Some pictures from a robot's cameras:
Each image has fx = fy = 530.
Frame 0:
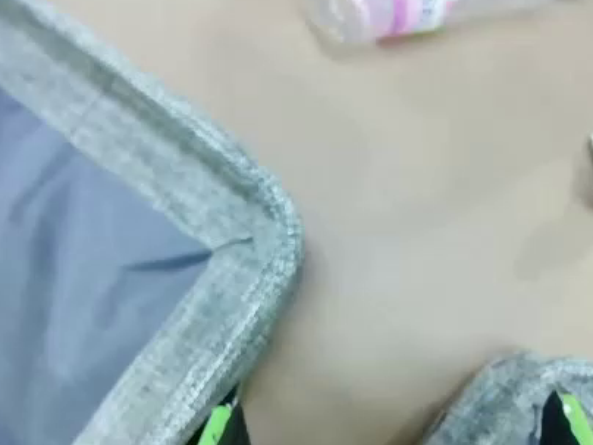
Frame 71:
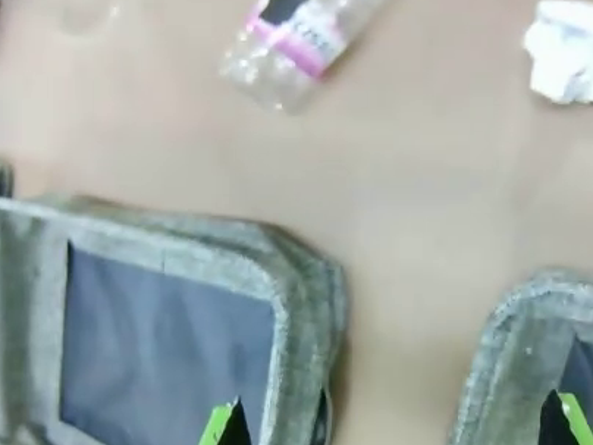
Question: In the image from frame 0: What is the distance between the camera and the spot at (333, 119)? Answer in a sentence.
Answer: The depth is 26.8 centimeters.

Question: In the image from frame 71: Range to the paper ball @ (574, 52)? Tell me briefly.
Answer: Estimated at 24.7 centimeters.

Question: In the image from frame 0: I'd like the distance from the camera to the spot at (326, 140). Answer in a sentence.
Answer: The depth is 26.6 centimeters.

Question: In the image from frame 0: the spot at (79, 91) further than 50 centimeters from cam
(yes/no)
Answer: no

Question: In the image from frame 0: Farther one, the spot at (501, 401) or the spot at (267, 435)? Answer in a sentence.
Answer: The spot at (267, 435), it's more distant.

